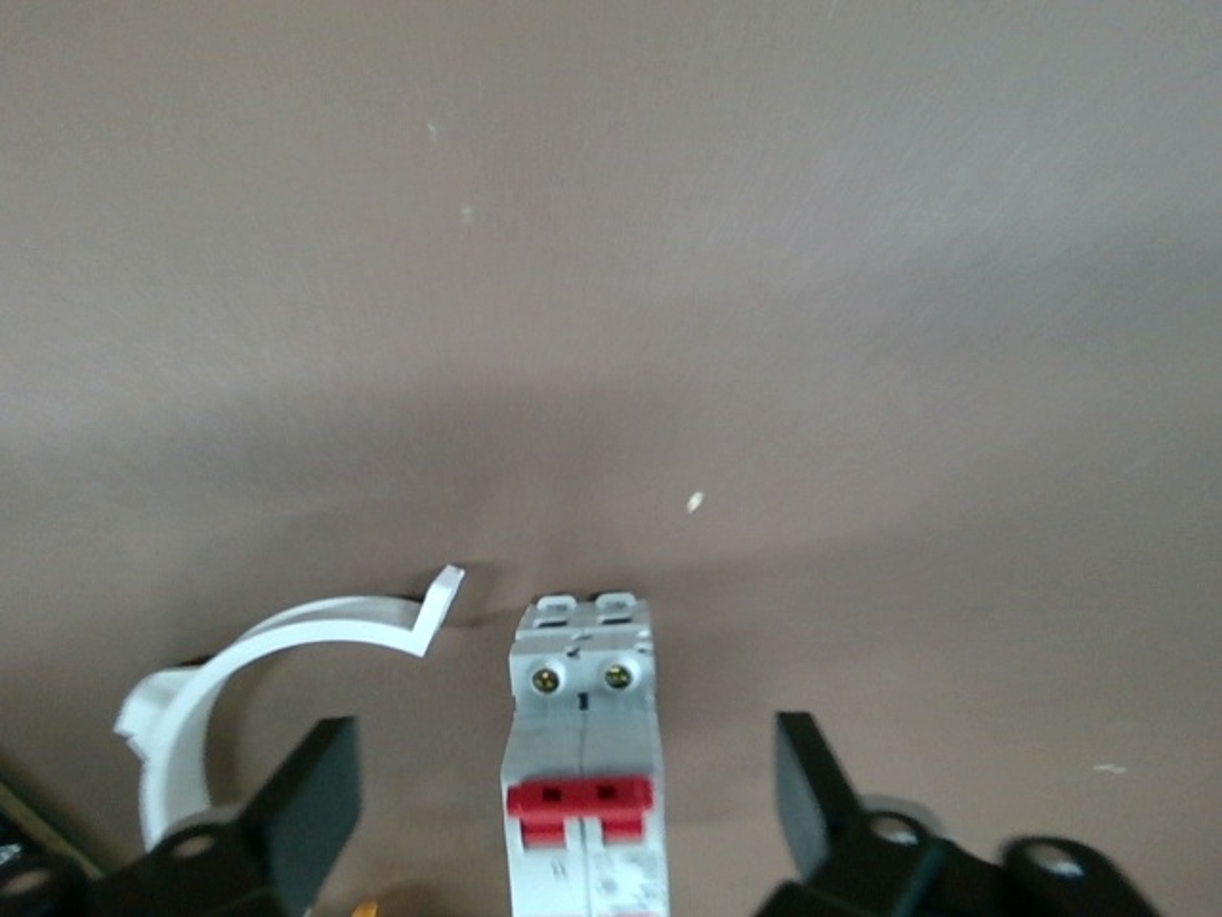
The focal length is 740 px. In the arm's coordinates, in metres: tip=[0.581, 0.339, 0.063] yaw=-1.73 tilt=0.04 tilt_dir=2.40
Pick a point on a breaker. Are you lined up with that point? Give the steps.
Breaker: at (583, 793)
Spot straight below the gripper: (574, 679)
Error right in the image ≈ 0.004 m
Error up in the image ≈ -0.016 m
Image right, in the arm's axes = (cos(yaw), sin(yaw)) = (cos(-1.73), sin(-1.73)) = (-0.159, -0.987)
Image up, in the arm's axes = (-sin(yaw), cos(yaw)) = (0.987, -0.159)
Move = error right · image right + error up · image up = 0.004 · (-0.159, -0.987) + (-0.016) · (0.987, -0.159) = (-0.016, -0.001) m
New position = tip + move = (0.581, 0.339) + (-0.016, -0.001) = (0.565, 0.338) m
Length of the move = √((-0.016)² + (-0.001)²) = 0.016 m
Lined up (within 0.02 m)? 0.016 < 0.02, so yes
